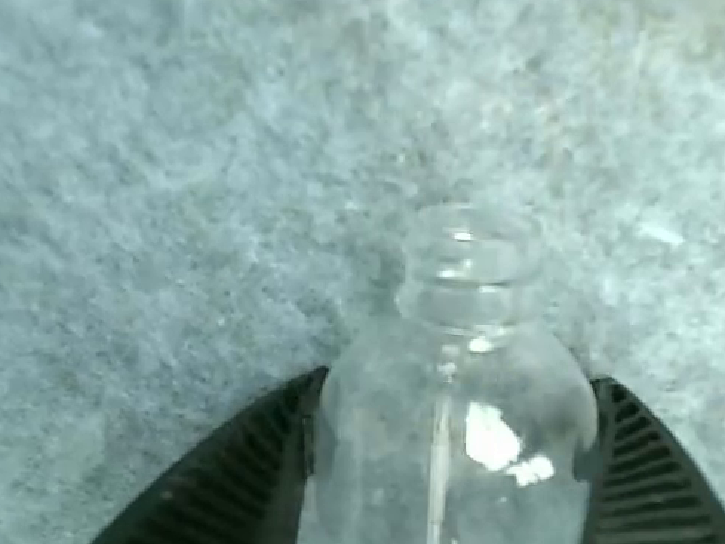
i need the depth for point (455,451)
Maybe 10.5cm.
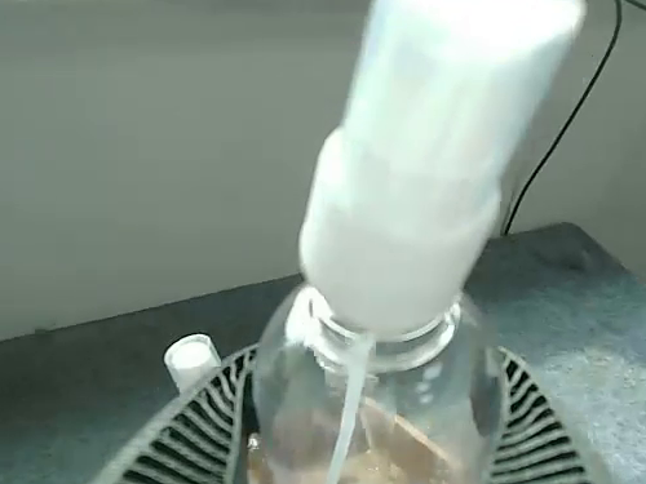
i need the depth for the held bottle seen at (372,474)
Maybe 9.2cm.
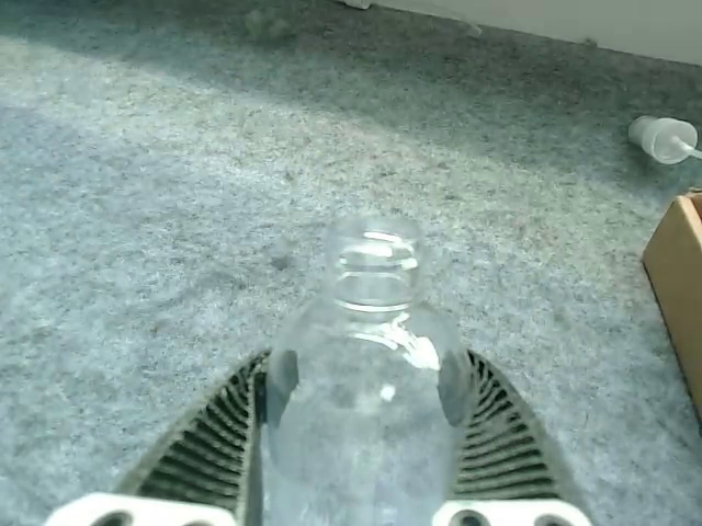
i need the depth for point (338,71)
Maybe 35.8cm.
